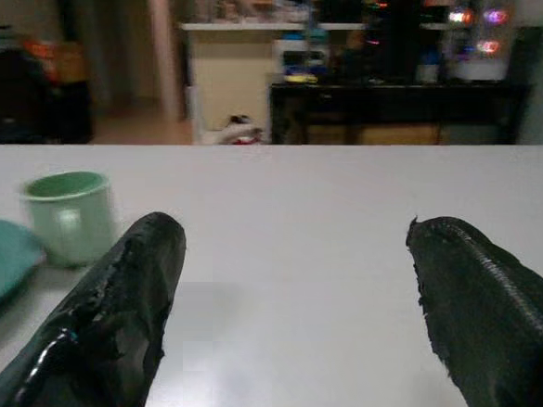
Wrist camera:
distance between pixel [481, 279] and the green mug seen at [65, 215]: 38.9cm.
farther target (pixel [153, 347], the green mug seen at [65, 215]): The green mug seen at [65, 215].
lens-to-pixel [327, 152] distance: 83.7cm.
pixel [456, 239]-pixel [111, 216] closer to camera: Pixel [456, 239].
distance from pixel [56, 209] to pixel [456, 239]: 38.4cm.
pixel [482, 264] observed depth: 7.2cm.
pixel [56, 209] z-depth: 37.1cm.
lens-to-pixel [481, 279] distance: 7.0cm.
